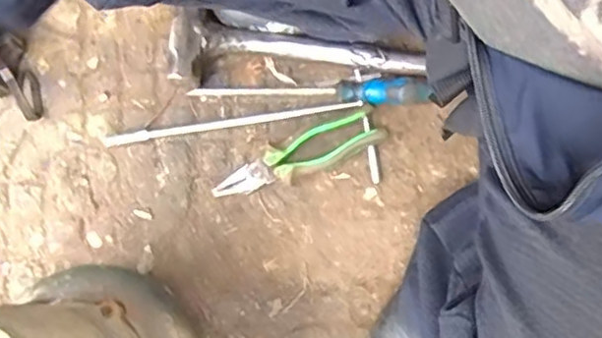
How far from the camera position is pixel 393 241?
730mm

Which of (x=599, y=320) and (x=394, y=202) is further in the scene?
(x=394, y=202)

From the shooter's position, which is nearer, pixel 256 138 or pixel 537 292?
pixel 537 292

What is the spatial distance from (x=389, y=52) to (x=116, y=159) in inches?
12.92

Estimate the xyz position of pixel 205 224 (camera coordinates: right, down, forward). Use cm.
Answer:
(-10.7, 6.2, 73.2)

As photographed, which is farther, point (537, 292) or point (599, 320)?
point (537, 292)

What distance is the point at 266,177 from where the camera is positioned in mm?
719

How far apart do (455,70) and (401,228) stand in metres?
0.33

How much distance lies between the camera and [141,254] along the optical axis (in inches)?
28.67

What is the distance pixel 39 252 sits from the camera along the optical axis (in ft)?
2.39

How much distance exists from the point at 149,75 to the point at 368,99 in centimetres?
25.2

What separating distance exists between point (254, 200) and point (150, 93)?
0.567ft

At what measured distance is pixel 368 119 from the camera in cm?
72.9

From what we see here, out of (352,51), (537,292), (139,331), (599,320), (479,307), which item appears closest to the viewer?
(599,320)

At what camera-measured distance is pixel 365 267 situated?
0.72 m

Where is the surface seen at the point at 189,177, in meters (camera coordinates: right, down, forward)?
(-0.126, 0.009, 0.741)

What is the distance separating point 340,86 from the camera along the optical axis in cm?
72.2

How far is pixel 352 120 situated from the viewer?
0.72m

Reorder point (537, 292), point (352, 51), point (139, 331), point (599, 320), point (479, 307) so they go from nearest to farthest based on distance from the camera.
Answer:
point (599, 320)
point (537, 292)
point (479, 307)
point (139, 331)
point (352, 51)

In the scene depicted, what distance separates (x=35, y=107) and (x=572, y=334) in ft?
2.08

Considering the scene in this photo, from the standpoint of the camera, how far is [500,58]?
33.2 cm

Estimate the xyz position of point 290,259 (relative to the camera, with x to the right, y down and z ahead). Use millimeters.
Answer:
(-11, 100, 726)

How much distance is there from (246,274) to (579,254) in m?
0.46
